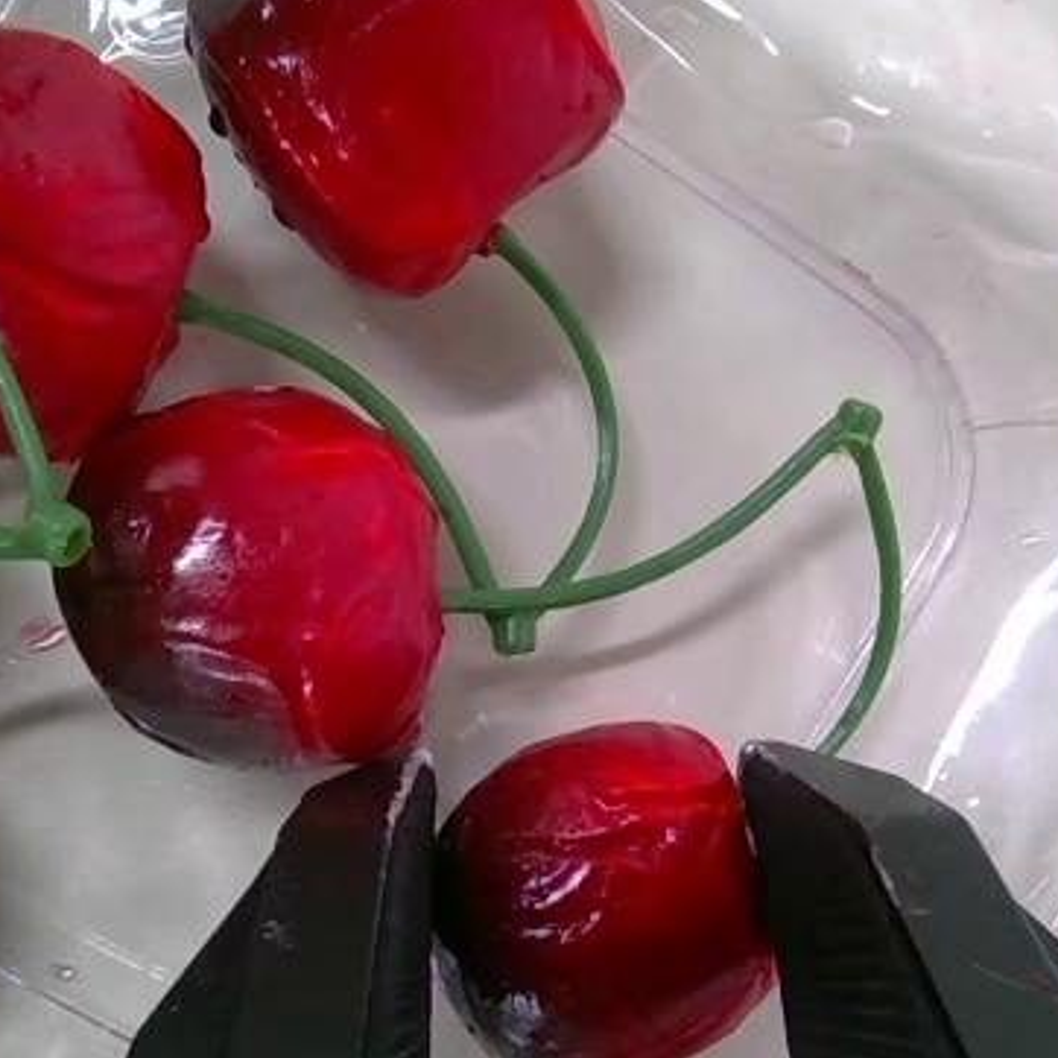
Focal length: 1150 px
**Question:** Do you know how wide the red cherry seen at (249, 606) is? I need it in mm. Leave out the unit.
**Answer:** 28

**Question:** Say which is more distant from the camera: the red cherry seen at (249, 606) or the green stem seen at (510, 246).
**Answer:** green stem

